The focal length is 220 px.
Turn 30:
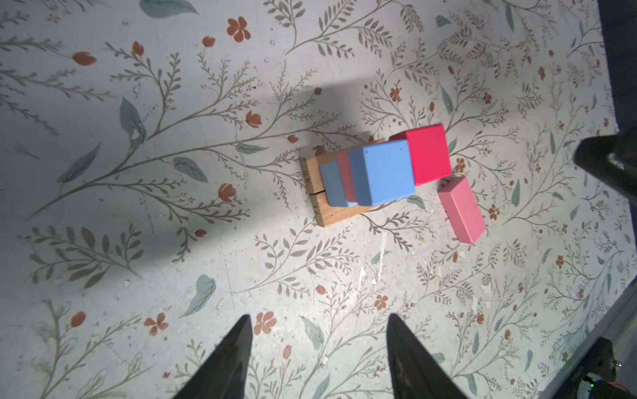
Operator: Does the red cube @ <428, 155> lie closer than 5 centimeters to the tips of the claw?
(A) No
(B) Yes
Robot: A
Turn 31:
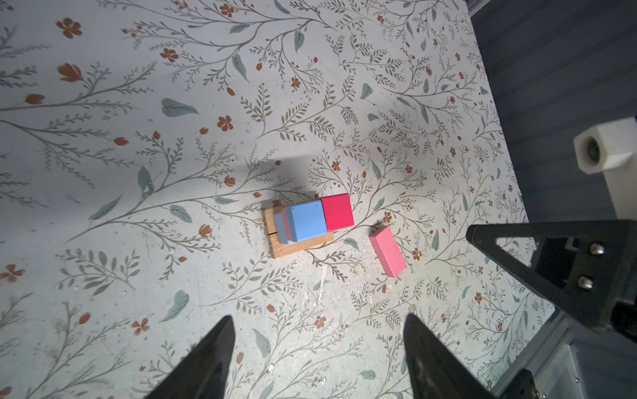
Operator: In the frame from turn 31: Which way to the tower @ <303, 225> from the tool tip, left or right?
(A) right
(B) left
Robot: B
